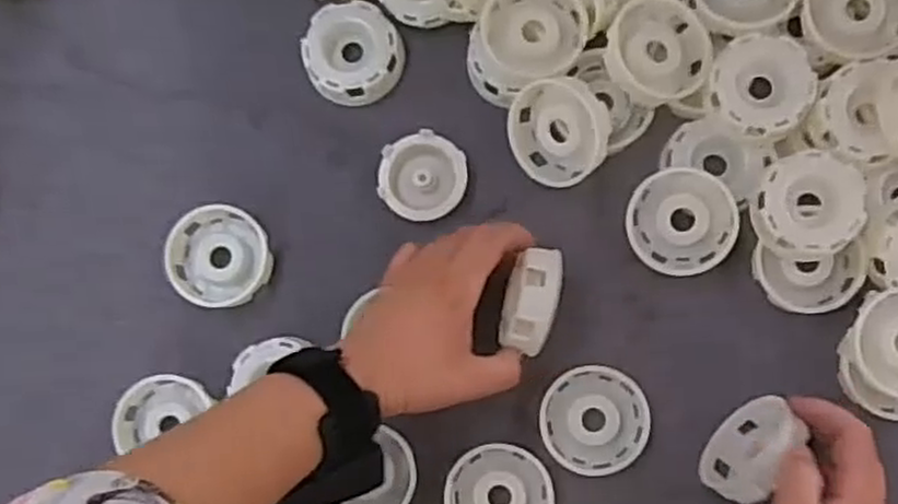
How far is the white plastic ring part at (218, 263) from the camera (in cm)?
56.5
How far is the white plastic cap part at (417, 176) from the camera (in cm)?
55.1
